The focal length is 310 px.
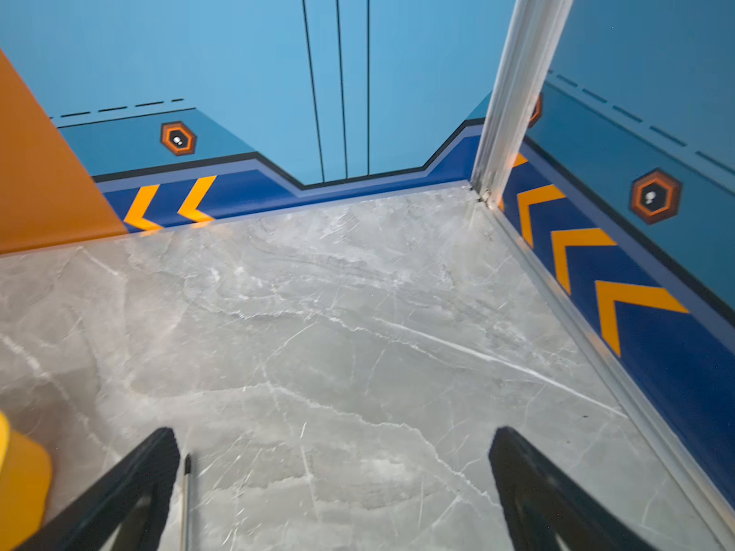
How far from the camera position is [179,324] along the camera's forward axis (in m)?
0.34

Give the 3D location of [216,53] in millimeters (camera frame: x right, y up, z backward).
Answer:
(-174, 240, -335)

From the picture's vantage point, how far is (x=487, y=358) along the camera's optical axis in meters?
0.32

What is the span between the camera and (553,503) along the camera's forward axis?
73mm

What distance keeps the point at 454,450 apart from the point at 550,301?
192 mm

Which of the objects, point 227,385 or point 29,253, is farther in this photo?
point 29,253

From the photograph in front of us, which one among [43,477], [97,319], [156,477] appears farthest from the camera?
[97,319]

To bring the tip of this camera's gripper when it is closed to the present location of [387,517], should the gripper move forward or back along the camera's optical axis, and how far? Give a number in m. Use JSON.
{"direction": "forward", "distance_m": 0.142}

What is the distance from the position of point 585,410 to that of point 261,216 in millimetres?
433

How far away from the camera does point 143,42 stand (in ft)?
1.02

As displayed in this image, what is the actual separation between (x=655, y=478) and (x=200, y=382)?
388 mm

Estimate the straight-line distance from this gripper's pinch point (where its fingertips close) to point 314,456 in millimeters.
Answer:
193

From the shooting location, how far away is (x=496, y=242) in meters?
0.42

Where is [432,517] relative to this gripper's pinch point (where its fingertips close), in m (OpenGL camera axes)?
(0.056, -0.119, -0.142)

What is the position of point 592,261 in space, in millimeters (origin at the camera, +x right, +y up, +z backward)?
(259, 16, -383)

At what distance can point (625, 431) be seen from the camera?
27.8 centimetres

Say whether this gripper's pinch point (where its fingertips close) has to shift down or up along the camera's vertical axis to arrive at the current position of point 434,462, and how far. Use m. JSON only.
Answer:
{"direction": "down", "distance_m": 0.094}

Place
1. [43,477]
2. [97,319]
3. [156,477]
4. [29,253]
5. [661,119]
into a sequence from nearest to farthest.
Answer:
1. [156,477]
2. [43,477]
3. [661,119]
4. [97,319]
5. [29,253]

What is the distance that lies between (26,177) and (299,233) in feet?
1.20

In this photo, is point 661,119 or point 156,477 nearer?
point 156,477

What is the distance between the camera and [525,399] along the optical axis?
0.29 metres

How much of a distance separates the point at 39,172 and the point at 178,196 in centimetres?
16.6

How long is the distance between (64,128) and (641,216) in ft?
2.12

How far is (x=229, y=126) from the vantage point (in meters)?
0.39

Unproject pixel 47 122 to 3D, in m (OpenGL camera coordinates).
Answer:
(-0.386, 0.173, -0.335)

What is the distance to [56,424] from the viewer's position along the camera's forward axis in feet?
0.88
